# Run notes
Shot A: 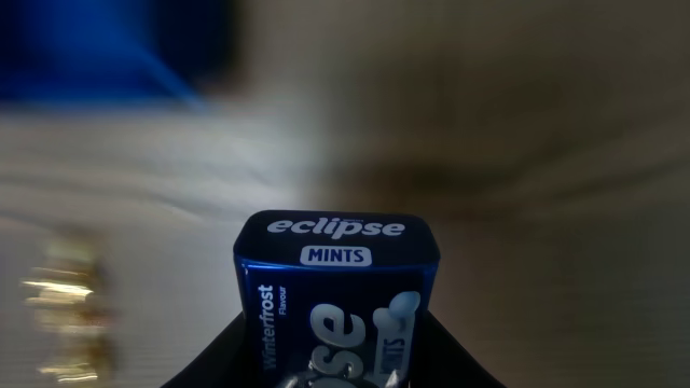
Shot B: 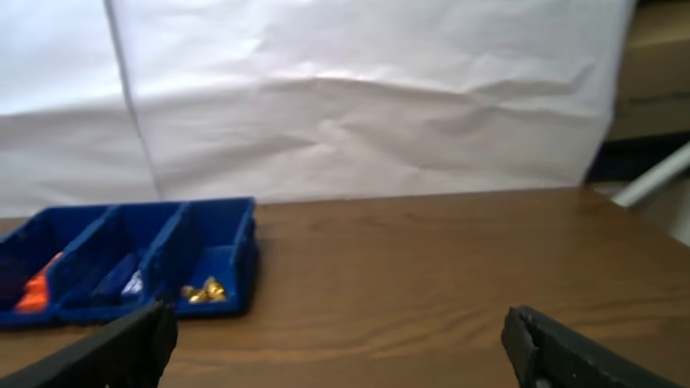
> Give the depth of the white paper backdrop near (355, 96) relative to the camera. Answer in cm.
About 58.1 cm
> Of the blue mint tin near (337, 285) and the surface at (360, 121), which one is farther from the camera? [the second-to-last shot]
The surface at (360, 121)
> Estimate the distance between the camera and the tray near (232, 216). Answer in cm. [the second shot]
About 51.7 cm
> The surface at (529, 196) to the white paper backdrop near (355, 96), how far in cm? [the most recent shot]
About 37.2 cm
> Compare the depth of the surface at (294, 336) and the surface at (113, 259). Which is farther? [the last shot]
The surface at (113, 259)
